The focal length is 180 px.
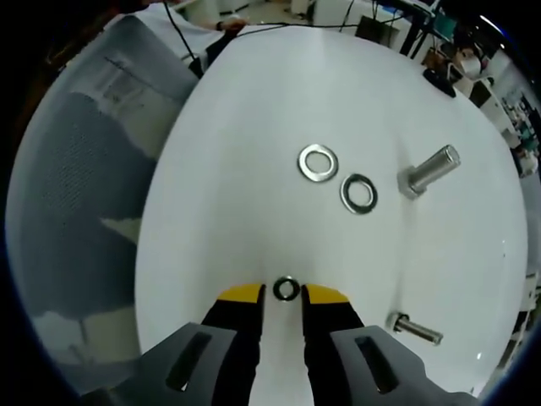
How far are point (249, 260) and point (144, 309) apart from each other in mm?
118

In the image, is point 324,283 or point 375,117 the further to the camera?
point 375,117

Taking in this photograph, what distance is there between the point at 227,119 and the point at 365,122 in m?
0.143

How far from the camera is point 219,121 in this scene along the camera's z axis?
0.160 metres

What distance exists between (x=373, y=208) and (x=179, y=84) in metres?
0.286

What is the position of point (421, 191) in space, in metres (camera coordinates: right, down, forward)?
(0.132, -0.014, 0.124)

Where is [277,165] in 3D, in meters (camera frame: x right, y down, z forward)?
(0.001, -0.034, 0.145)

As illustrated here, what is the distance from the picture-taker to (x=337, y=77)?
179 mm

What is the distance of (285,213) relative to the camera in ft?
0.440

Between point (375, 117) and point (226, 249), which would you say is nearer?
point (226, 249)

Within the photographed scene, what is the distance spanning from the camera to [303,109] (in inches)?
6.35

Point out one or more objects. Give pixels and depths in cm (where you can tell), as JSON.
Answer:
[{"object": "small silver bolt", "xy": [414, 328]}, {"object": "small dark steel washer", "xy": [286, 290], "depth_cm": 11.9}, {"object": "white tabletop", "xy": [237, 127], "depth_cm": 15.7}]

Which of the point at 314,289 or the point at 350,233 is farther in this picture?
the point at 350,233

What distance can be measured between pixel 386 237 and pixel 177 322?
0.190 meters

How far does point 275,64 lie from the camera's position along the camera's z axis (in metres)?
0.187

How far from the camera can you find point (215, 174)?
0.144 metres

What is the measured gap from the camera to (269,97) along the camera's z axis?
16.7 centimetres

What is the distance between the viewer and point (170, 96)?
18.4cm
